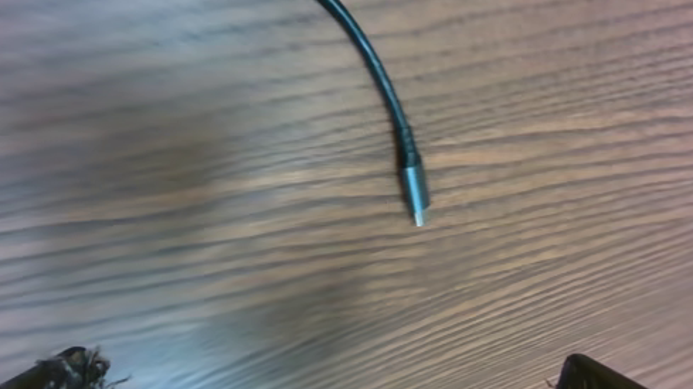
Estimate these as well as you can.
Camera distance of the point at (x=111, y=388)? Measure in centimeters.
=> 16.6
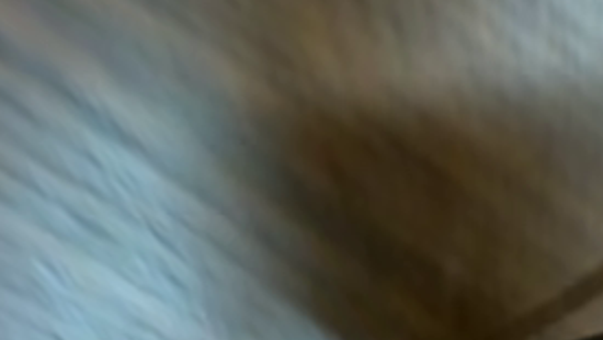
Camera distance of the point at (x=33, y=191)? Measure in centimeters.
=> 8.2
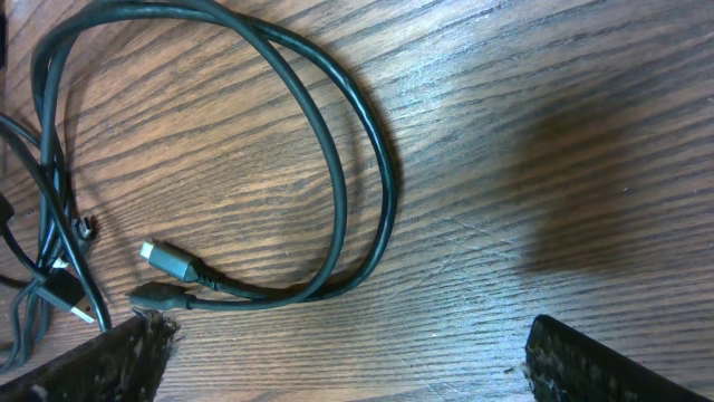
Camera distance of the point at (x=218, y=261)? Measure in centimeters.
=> 15.8
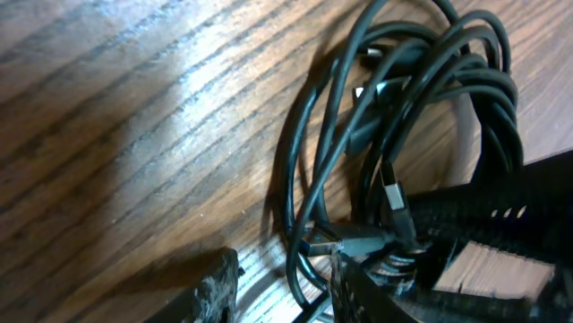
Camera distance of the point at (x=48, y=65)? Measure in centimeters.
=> 6.1
